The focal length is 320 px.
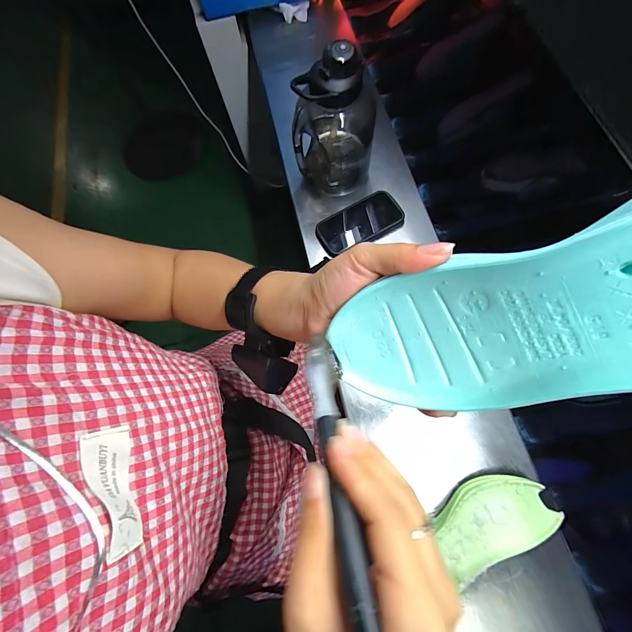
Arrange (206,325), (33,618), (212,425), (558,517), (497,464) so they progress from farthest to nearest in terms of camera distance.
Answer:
1. (497,464)
2. (558,517)
3. (206,325)
4. (212,425)
5. (33,618)

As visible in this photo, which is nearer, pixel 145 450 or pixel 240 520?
pixel 145 450

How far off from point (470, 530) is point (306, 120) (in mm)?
639

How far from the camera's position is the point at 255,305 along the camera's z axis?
255 mm

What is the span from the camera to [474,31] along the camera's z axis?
0.714m

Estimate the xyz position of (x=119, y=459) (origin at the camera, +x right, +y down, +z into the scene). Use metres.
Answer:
(-0.113, 0.082, 0.184)

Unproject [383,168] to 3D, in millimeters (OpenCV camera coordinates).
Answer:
(139, -305, 664)

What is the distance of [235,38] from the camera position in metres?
0.844

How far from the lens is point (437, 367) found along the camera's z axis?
19.2 centimetres

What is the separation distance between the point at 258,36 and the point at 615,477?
115.6cm

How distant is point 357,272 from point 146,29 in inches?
60.64

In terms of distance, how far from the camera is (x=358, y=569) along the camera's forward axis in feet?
0.427

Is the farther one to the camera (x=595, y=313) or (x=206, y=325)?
(x=206, y=325)

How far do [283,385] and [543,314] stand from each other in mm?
188

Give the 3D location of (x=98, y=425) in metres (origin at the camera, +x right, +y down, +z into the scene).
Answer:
(-0.120, 0.060, 0.177)

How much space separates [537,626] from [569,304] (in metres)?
0.493

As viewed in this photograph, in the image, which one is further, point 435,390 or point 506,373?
point 435,390

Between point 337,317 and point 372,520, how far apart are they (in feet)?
0.368

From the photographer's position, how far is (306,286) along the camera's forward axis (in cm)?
22.0

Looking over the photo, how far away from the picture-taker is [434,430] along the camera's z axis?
49.7 centimetres

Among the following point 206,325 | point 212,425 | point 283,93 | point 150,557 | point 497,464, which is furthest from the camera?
point 283,93

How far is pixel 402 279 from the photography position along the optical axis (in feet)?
0.587

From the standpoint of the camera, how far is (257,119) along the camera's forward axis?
1097 mm
